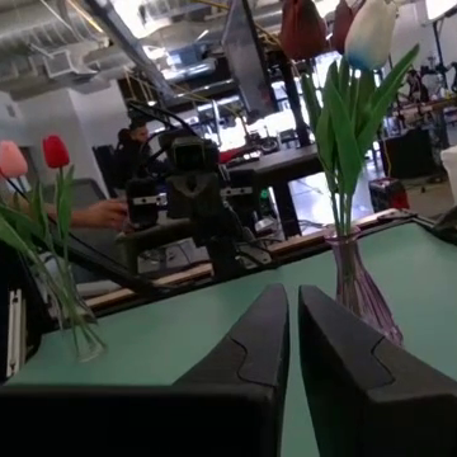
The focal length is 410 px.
How far in the gripper's pointing direction does the vase at x=359, y=297 lie beyond the fingertips? Tell me briefly. Estimated 243 mm.
For the next grasp on the vase at x=359, y=297, shift left or shift right? Tell me briefly. It's right for the vase at x=359, y=297.
